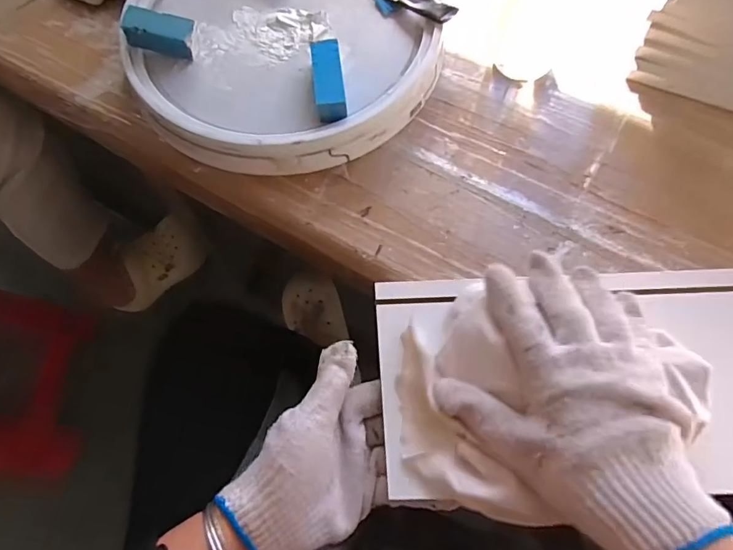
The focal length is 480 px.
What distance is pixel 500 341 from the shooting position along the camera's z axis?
12.14 inches

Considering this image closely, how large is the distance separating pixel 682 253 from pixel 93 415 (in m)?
1.246

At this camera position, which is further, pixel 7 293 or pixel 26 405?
pixel 26 405

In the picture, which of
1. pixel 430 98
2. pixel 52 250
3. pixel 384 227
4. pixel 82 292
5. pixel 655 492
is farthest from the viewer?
pixel 82 292

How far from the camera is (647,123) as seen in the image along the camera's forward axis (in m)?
0.426

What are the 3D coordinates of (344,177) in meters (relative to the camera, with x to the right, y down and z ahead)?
(-0.020, -0.083, 0.404)

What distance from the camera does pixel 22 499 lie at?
1083 mm

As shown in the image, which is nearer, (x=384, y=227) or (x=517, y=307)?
(x=517, y=307)

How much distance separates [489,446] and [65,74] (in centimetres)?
50.4

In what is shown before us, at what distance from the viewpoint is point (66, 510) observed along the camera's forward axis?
3.704 ft

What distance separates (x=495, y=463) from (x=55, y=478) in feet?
4.060

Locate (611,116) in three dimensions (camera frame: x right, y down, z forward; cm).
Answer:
(21.1, -13.9, 42.9)

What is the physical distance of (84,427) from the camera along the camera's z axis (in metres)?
1.140

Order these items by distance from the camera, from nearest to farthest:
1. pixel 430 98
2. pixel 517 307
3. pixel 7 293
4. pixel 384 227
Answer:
pixel 517 307 < pixel 384 227 < pixel 430 98 < pixel 7 293

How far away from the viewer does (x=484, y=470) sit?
0.297 meters

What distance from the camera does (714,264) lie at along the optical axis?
388 millimetres

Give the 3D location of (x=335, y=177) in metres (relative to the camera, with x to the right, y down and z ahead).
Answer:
(-0.028, -0.084, 0.404)

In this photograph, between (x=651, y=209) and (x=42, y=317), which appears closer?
(x=651, y=209)

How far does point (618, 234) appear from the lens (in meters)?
0.391

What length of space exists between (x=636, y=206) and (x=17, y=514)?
1.382 m

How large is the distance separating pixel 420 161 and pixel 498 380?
196 mm

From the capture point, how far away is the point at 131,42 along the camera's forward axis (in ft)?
1.333

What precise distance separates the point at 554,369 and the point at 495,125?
0.237 m
